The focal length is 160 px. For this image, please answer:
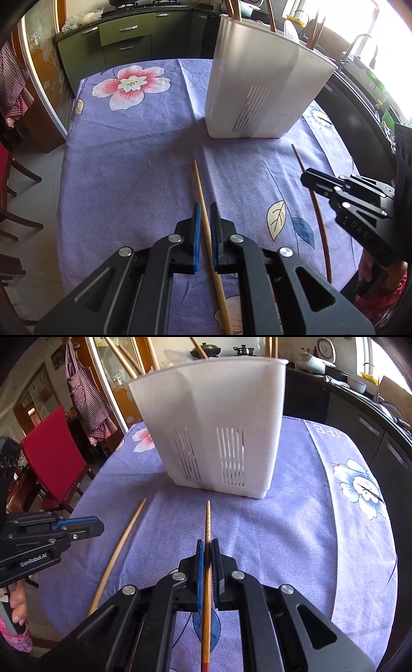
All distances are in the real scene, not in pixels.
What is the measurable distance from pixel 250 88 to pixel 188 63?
0.26m

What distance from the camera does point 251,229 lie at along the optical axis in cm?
16.8

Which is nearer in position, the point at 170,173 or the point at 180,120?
the point at 170,173

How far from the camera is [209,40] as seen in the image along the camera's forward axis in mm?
1004

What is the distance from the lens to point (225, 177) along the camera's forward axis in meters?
0.20

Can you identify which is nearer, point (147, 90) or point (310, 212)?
point (310, 212)

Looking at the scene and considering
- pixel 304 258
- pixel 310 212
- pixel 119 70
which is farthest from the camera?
pixel 119 70

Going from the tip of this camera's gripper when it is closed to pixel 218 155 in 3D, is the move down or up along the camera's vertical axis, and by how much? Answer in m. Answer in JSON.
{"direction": "up", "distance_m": 0.053}

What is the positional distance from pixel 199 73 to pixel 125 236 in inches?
13.12

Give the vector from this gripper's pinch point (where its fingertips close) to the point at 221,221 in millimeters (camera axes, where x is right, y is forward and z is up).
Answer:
(11, -34, 2)

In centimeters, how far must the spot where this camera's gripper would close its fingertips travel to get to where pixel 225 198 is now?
5.7

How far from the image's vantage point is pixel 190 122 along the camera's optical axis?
22.7 cm

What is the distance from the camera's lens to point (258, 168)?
0.683 feet

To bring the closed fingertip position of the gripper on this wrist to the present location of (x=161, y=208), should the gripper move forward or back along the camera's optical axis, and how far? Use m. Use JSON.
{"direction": "forward", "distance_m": 0.034}

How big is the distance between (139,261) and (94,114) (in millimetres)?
259

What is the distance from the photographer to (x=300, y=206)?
0.19m

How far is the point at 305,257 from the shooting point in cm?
15.7

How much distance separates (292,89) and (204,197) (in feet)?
0.53

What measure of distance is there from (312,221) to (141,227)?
0.744 feet

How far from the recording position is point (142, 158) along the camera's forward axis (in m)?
0.19

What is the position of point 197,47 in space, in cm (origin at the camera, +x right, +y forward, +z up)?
(-6.6, 118.7, 117.0)

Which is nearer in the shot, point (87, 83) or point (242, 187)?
point (242, 187)

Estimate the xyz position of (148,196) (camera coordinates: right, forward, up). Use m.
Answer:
(-0.063, 0.168, -0.030)

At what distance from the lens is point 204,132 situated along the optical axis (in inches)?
8.75

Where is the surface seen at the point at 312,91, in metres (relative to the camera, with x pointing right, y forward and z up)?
(0.136, 0.146, 0.097)

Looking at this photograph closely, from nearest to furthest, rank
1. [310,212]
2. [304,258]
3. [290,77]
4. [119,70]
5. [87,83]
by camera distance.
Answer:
[290,77]
[304,258]
[310,212]
[87,83]
[119,70]

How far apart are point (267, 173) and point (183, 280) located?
16.9 cm
